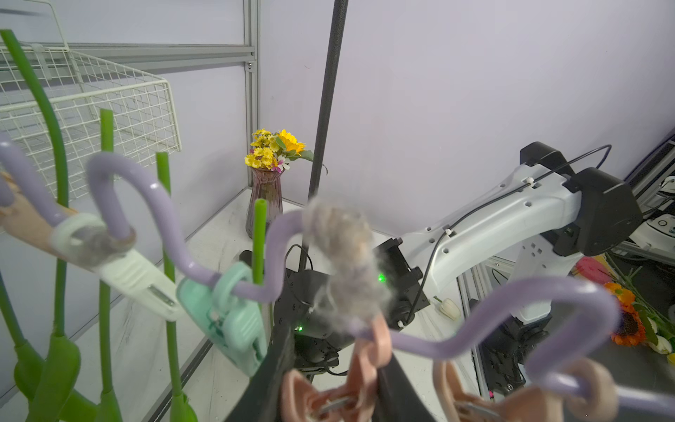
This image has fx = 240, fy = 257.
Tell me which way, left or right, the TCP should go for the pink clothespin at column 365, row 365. The pink clothespin at column 365, row 365? right.
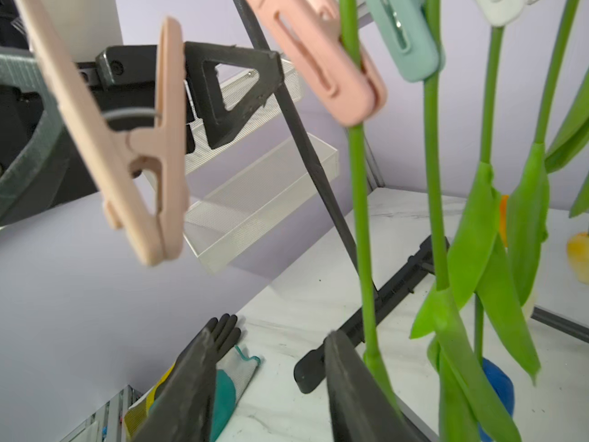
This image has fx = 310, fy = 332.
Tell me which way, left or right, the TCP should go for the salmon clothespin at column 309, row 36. The salmon clothespin at column 309, row 36? right.
